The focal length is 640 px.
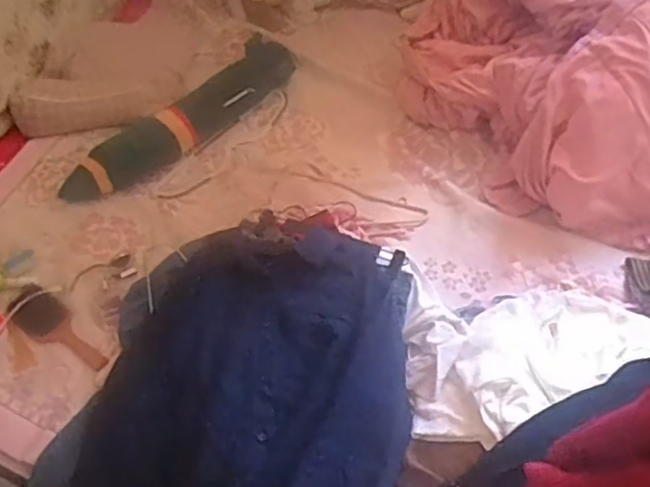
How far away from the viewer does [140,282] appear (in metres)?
1.18

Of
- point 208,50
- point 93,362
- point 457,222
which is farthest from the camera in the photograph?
point 208,50

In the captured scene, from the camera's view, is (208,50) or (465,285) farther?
(208,50)

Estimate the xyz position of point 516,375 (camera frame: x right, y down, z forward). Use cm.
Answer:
(27.8, 19.3, 95.2)

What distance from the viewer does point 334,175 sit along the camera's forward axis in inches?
51.73

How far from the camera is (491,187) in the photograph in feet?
4.19

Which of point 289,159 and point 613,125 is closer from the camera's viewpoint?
point 613,125

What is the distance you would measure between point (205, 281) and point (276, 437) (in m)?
0.29

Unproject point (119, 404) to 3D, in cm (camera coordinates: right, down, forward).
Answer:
(-32.1, 25.2, 98.7)

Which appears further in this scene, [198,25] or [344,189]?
[198,25]

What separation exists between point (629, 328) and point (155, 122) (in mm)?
958

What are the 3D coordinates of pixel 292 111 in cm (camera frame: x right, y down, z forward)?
(-7.4, -29.7, 143.8)

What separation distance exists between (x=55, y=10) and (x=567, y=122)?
1097mm

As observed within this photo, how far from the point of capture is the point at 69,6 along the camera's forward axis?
4.667 ft

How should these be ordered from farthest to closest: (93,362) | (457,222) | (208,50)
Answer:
(208,50)
(457,222)
(93,362)

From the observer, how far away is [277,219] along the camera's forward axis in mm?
1173

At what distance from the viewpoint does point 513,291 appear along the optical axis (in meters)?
1.15

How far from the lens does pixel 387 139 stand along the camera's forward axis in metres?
1.38

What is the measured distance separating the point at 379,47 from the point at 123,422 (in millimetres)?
1000

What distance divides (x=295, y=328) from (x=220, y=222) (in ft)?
1.18

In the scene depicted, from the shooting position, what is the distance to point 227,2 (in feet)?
5.28

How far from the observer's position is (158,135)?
1.32m

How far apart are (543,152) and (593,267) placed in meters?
0.22
